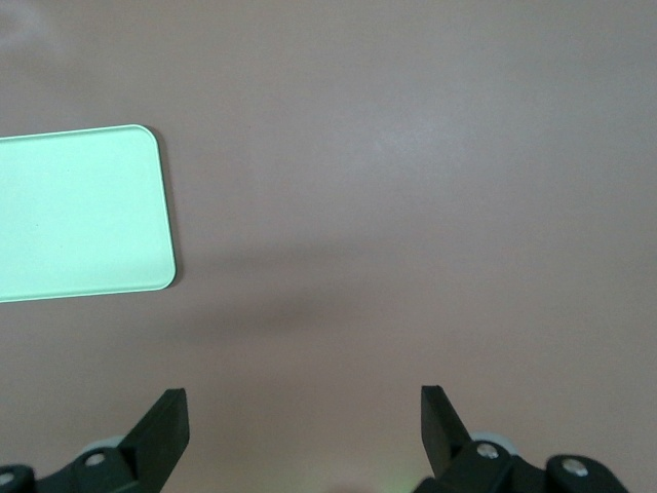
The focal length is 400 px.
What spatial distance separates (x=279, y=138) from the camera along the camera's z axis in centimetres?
62.0

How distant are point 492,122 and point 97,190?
634 millimetres

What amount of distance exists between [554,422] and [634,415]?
133 millimetres

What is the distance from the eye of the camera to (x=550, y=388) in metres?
0.67

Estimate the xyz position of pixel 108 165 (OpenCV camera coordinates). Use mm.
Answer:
(-357, -132, 632)

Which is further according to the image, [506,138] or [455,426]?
[506,138]

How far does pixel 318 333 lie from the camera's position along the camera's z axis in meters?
0.67

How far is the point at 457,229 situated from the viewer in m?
0.63

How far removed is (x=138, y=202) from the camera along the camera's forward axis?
2.099ft

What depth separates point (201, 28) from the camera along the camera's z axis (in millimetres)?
598

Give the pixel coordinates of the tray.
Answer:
(82,211)

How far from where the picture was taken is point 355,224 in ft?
2.09

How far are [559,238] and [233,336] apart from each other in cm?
55.7

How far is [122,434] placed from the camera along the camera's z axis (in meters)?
0.71

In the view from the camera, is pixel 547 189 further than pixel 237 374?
No

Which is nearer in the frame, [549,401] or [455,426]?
[455,426]

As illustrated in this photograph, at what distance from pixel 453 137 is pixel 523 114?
110 millimetres

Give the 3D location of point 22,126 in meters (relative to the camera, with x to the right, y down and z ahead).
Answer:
(-0.495, -0.194, 0.630)
